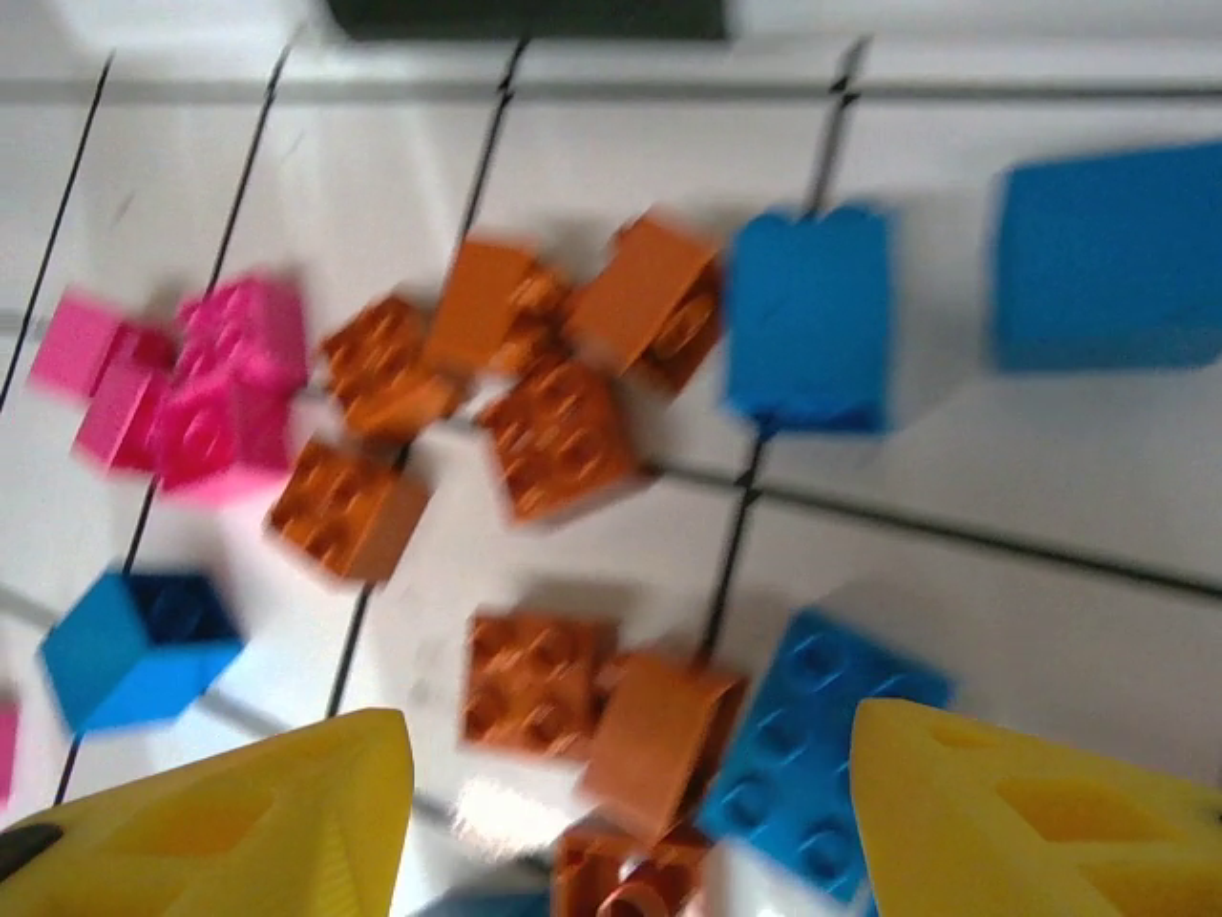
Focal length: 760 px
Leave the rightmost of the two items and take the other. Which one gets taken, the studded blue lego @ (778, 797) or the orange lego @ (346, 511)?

the orange lego

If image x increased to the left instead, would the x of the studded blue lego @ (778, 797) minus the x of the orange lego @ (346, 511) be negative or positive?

negative

